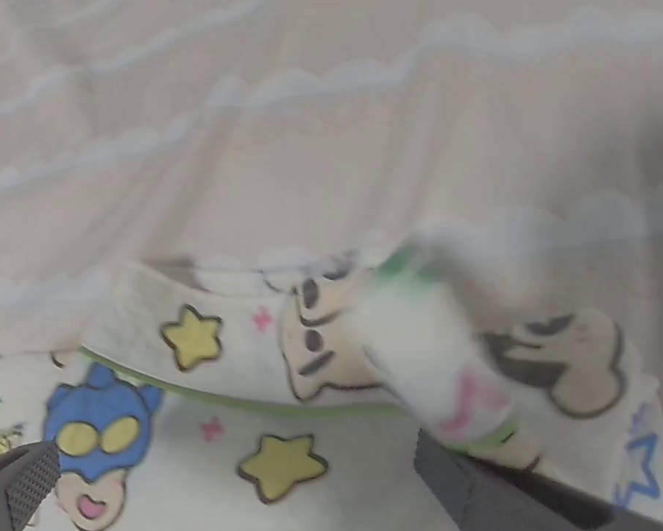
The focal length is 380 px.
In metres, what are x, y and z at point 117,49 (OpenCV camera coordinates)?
(-0.125, -0.135, 0.189)

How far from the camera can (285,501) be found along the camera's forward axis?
90 mm

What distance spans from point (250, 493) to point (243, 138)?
4.79 inches

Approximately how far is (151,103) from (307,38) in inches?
3.22

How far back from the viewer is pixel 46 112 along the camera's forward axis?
0.618ft

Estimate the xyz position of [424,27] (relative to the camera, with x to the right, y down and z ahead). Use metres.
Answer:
(0.042, -0.095, 0.142)

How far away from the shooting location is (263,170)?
0.442 feet

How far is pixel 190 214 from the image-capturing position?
0.432 feet

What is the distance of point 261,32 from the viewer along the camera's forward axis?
15.8 cm

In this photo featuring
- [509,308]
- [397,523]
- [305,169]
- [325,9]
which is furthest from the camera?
[325,9]

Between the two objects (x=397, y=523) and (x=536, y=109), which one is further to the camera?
(x=536, y=109)

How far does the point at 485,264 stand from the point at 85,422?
0.143 meters

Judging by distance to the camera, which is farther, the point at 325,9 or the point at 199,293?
the point at 325,9

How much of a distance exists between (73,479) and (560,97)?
21.8 centimetres

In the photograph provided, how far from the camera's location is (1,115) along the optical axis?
0.206 meters

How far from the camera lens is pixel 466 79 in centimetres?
13.4

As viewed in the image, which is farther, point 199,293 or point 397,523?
point 199,293

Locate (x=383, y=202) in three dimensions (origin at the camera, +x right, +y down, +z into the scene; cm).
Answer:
(1.7, -2.1, 12.8)

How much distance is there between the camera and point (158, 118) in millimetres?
157

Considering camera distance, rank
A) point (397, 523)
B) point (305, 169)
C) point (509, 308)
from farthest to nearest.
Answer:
1. point (305, 169)
2. point (509, 308)
3. point (397, 523)

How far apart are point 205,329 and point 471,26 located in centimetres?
15.4

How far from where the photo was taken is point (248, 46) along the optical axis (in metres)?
0.157

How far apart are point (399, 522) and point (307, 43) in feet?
0.564
